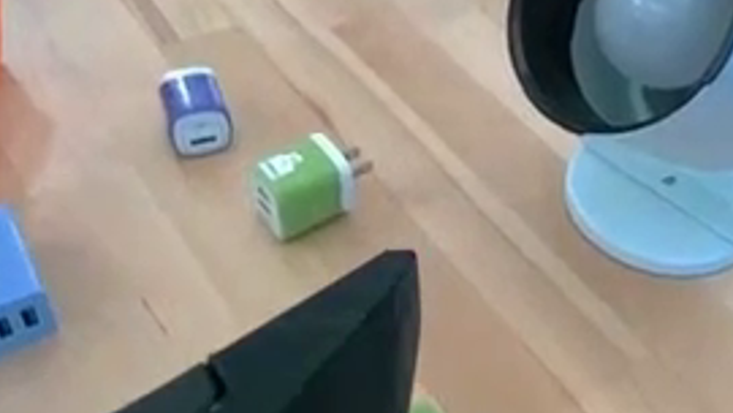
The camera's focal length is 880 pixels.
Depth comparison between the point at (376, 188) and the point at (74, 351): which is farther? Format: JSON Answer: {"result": "point at (376, 188)"}
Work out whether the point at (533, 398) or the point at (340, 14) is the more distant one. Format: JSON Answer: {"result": "point at (340, 14)"}
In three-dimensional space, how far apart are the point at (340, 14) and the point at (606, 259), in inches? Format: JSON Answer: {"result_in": 9.6}
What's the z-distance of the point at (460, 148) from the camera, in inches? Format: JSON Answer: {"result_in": 18.7}
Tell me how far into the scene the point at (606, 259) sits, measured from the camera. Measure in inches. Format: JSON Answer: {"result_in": 16.5}
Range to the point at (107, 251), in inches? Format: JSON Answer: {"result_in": 16.9}
